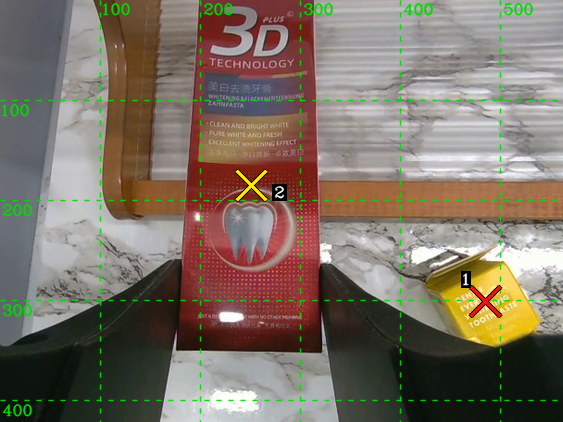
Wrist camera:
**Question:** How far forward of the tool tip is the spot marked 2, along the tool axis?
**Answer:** 2.3 cm

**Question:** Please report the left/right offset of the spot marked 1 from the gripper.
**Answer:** right: 11.3 cm

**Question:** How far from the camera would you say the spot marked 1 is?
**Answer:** 17.8 cm

